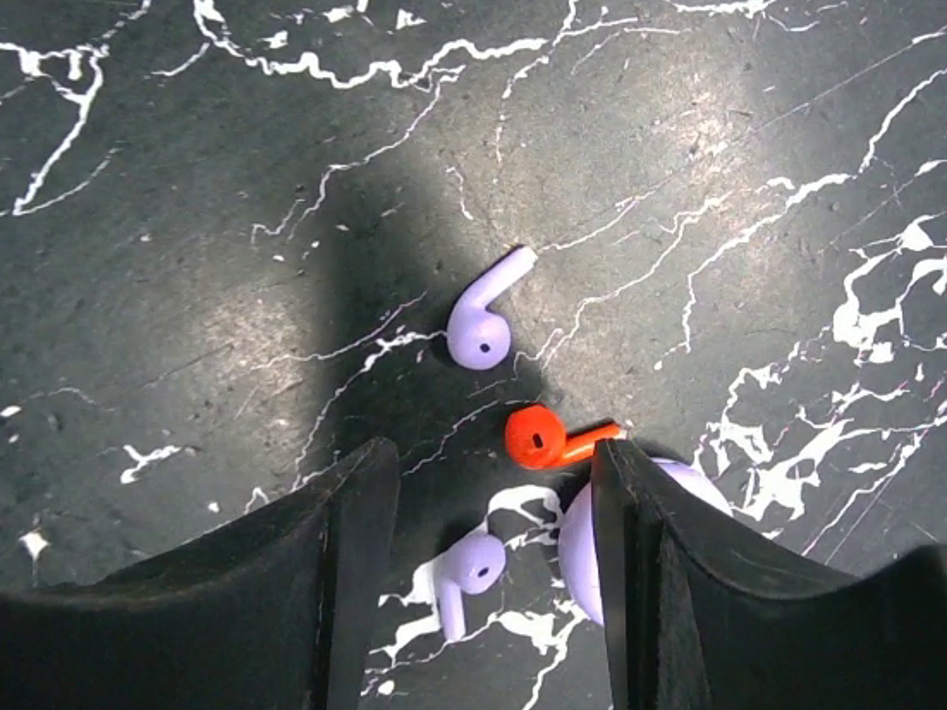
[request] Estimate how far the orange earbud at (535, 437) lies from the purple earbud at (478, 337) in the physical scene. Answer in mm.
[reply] 34
